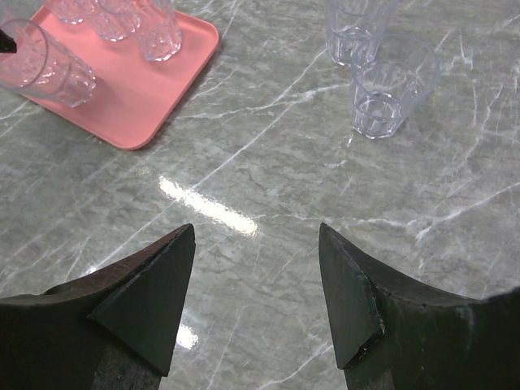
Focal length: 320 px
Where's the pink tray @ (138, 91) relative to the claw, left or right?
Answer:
The pink tray @ (138, 91) lies to the gripper's left.
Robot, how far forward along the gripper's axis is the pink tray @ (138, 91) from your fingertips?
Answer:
To be level with the pink tray @ (138, 91), the gripper must still advance 310 millimetres.
